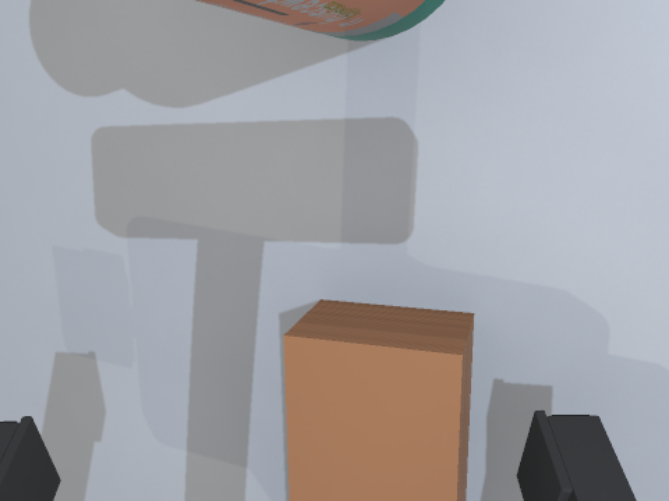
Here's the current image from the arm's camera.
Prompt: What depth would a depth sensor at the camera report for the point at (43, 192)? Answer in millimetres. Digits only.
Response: 176

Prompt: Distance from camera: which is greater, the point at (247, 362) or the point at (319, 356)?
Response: point at (247, 362)

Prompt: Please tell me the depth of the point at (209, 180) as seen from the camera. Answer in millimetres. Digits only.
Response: 160

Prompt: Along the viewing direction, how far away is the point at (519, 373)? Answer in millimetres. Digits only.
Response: 147

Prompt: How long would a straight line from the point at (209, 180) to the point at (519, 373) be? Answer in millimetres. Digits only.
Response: 90

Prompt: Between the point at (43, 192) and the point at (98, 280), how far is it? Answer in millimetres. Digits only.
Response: 29

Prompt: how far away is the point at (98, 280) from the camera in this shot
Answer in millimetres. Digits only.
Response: 178

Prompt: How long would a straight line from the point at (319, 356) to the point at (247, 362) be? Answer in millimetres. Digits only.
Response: 42

